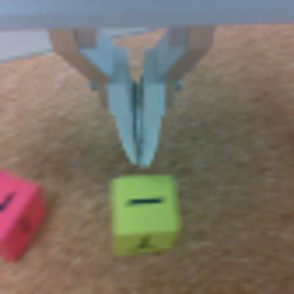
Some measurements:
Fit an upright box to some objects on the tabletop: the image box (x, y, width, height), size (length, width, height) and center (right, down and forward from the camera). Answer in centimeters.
1. yellow-green cube: [112, 175, 70, 81], [5.1, 4.3, 3.6], [-0.1, 3.8, 22.0] cm

